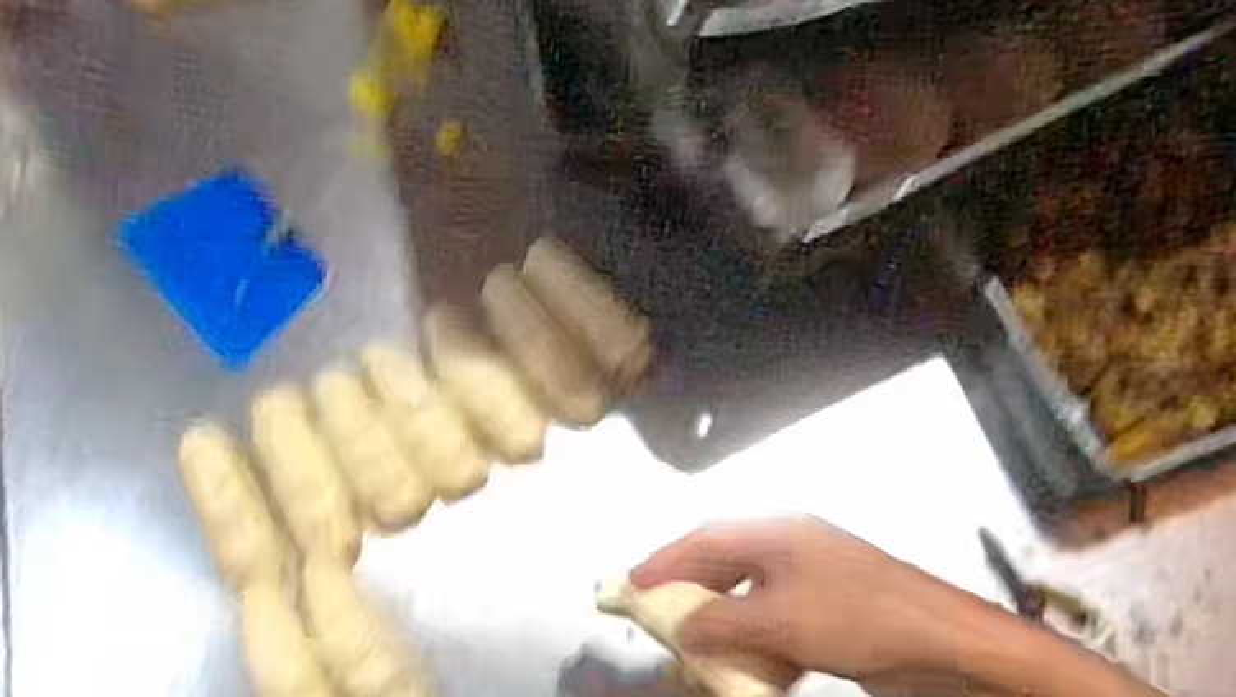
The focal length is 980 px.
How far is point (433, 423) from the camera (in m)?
0.580
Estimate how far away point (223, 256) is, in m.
0.644
